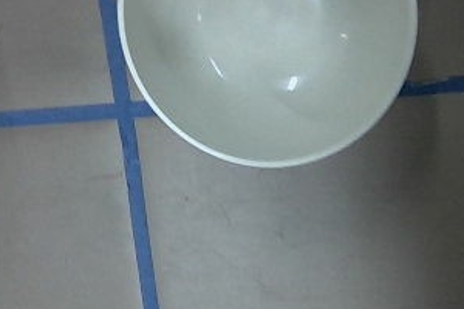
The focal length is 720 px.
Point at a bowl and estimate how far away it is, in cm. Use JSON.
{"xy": [266, 0], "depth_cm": 42.9}
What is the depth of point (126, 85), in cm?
44.0
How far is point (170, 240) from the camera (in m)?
0.459
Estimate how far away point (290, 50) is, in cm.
43.7
